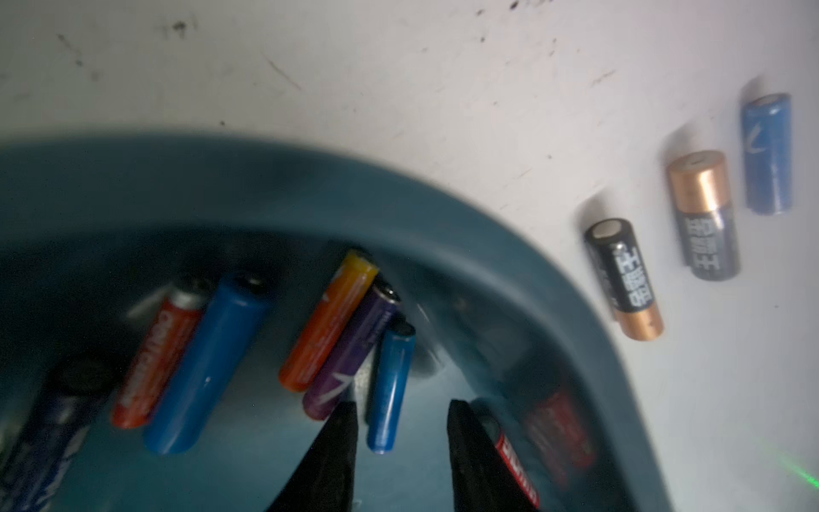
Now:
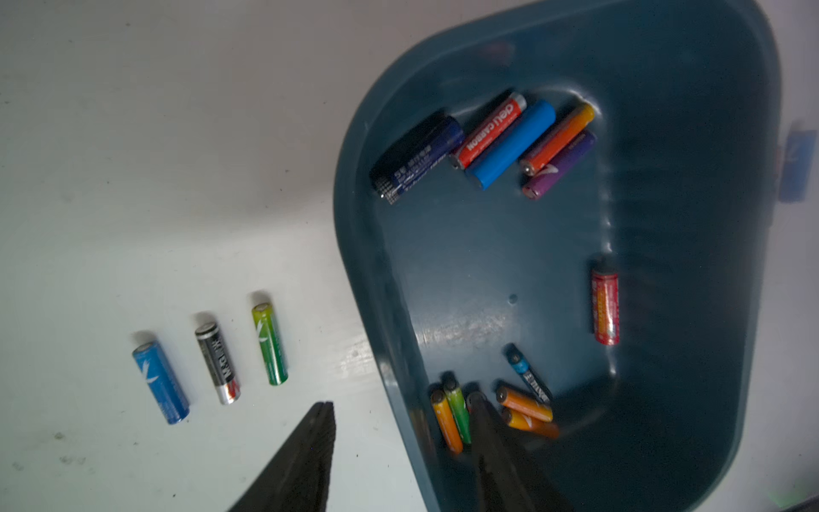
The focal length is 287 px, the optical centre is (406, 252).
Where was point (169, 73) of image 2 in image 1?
out of view
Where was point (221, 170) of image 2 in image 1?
out of view
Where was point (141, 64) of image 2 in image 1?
out of view
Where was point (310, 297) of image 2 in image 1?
out of view
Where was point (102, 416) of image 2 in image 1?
out of view
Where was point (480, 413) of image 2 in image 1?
on the gripper
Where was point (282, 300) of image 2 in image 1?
out of view
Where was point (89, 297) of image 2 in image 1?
out of view
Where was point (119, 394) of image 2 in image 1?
out of view
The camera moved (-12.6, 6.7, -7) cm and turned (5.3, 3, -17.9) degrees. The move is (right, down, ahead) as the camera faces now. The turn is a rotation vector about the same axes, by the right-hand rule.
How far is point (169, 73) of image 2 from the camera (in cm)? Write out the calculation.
Match in image 1: out of view, so can't triangulate
Estimated depth ≈ 12.1 cm
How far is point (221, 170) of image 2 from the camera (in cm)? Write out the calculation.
Match in image 1: out of view, so can't triangulate
Estimated depth ≈ 13.4 cm
